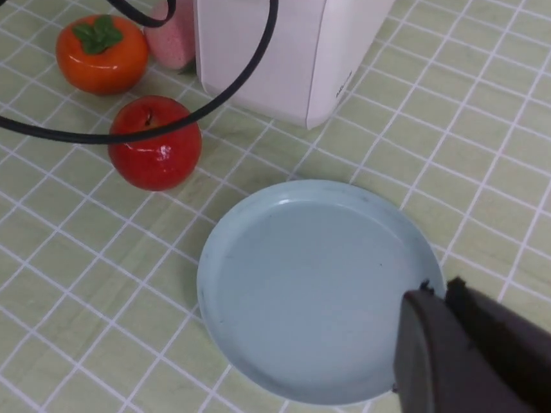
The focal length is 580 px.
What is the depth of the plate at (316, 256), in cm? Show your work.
Physical size ≈ 18.5 cm
Edges: (259, 386), (367, 191)
Size in the image = √((367 − 259)² + (386 − 191)²) = 223 px
Depth = focal length × physical size ÷ size in the image = 580 × 18.5 ÷ 223 = 48.1 cm
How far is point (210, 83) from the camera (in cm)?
54.5
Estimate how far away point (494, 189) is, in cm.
50.5
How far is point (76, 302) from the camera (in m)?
0.478
